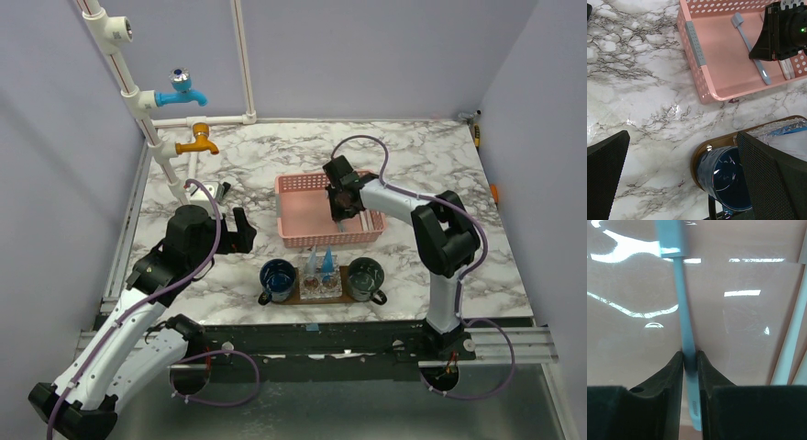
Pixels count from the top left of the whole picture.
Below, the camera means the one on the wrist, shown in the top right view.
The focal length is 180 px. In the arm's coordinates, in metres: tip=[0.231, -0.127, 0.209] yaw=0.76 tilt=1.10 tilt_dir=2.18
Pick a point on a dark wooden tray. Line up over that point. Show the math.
Dark wooden tray: pixel (703, 150)
Spot straight below the gripper: (656, 143)
Offset right in the picture ~ 0.083 m
Offset up in the picture ~ -0.014 m
Picture right, in the arm's axes = (cos(yaw), sin(yaw)) = (cos(0.76), sin(0.76)) = (0.725, 0.689)
Picture up, in the arm's axes = (-sin(yaw), cos(yaw)) = (-0.689, 0.725)
Move = offset right * picture right + offset up * picture up = 0.083 * (0.725, 0.689) + (-0.014) * (-0.689, 0.725) = (0.070, 0.047) m
Target = tip + move = (0.231, -0.127) + (0.070, 0.047) = (0.301, -0.080) m
Distance to move = sqrt(0.070**2 + 0.047**2) = 0.084 m
Lined up to begin with (within 0.02 m)? 0.084 >= 0.02, so no
